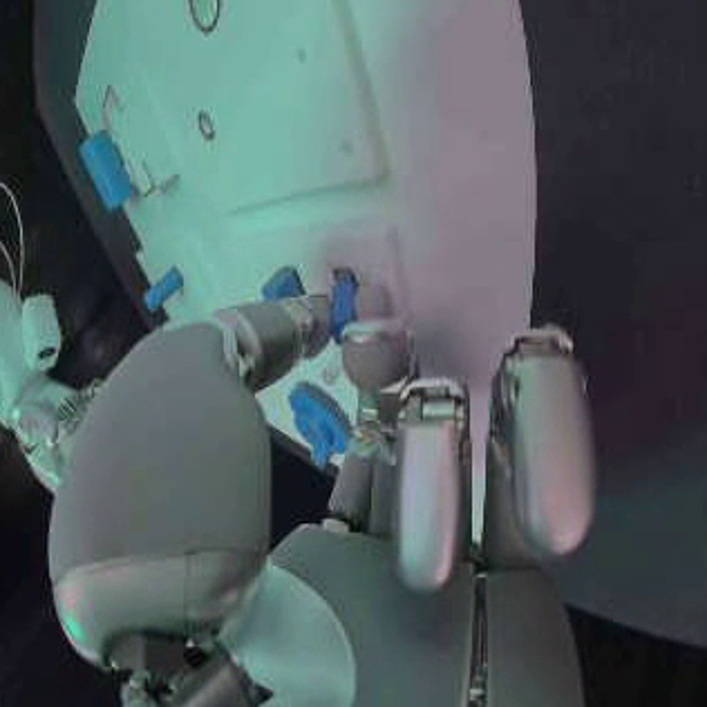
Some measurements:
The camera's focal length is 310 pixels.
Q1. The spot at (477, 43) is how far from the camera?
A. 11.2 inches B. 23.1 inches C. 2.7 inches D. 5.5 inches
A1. C

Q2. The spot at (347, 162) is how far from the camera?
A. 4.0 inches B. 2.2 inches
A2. A

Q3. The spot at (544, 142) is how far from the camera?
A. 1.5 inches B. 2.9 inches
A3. B

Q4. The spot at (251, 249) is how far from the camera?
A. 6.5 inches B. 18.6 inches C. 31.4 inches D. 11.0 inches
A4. A

